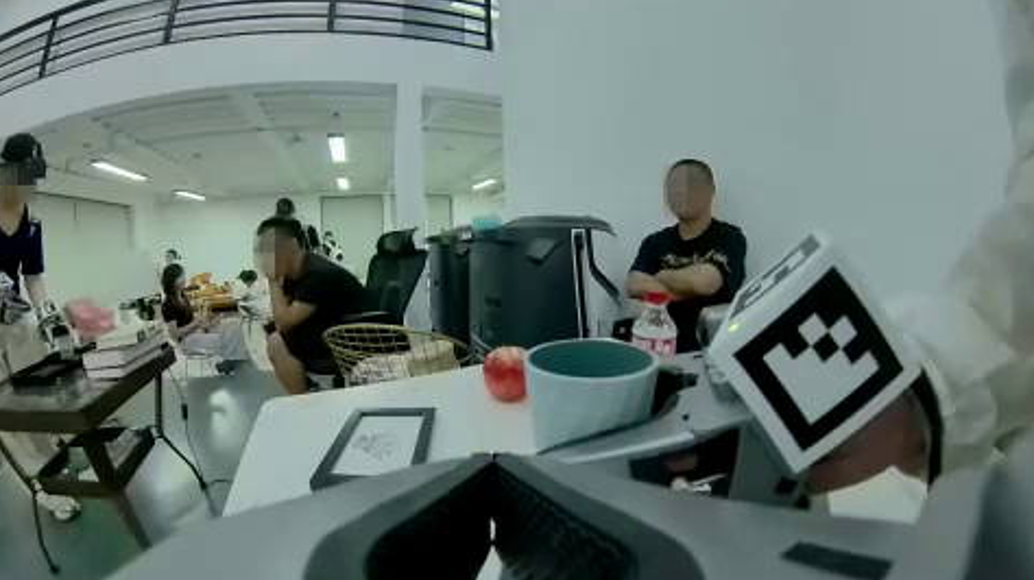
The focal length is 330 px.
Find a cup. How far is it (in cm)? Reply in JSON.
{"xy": [592, 389], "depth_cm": 15.7}
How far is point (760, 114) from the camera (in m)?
0.956
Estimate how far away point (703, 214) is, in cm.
107.7
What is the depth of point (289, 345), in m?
1.371
